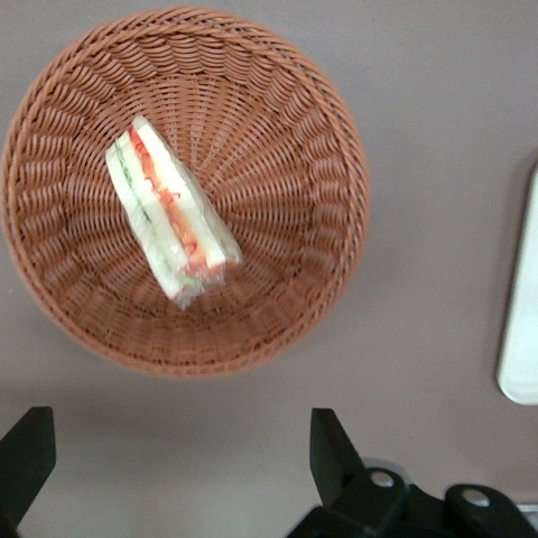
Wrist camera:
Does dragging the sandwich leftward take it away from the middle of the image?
yes

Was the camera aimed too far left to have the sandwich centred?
no

